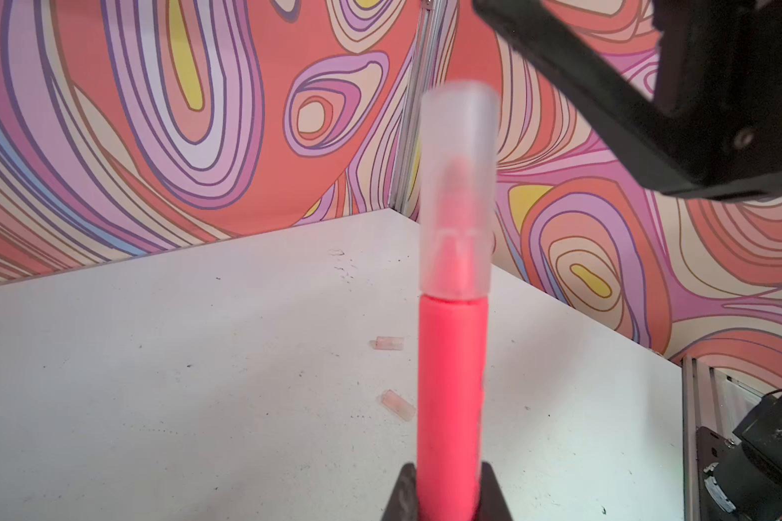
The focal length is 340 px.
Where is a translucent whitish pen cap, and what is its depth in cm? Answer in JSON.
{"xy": [460, 107], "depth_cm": 5.8}
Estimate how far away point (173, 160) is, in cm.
47.7
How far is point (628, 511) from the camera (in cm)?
32.9
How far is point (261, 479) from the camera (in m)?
0.27
